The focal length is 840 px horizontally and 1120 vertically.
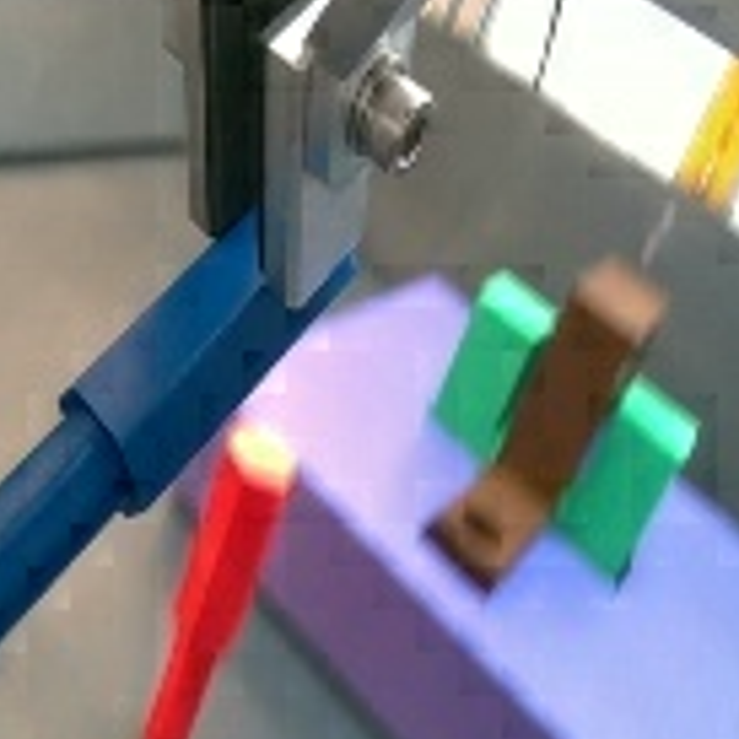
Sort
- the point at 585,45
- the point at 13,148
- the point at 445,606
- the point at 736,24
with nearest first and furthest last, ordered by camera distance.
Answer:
the point at 736,24, the point at 445,606, the point at 13,148, the point at 585,45

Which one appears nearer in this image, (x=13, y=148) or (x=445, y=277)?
(x=13, y=148)

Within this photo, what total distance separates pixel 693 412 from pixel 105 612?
1.308 feet

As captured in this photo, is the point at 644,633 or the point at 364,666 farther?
the point at 644,633

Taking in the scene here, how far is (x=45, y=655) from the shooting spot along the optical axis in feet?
0.941

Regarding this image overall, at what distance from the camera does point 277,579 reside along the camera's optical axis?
0.353 metres

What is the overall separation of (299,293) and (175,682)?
0.159 metres

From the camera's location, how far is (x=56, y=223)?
49.8cm

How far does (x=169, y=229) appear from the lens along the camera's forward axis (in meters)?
0.563

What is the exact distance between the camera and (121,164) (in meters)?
0.598

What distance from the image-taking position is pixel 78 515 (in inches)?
5.07

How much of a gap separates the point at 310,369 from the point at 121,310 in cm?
13.4

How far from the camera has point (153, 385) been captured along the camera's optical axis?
0.137 metres

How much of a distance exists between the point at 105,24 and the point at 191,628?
45.8cm

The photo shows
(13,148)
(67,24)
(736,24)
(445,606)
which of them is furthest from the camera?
(67,24)

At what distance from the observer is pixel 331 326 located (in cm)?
44.0

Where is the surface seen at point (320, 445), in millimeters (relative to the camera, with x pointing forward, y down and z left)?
(358, 24, 21)

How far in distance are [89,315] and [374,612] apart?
21.4 centimetres

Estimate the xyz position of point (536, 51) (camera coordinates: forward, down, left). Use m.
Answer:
(0.706, -0.191, -0.130)

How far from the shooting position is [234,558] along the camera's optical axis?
0.804ft

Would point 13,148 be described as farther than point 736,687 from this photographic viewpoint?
Yes

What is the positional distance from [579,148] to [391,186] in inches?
5.23

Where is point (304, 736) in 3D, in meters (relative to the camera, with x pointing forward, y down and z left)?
(0.322, 0.106, 0.025)
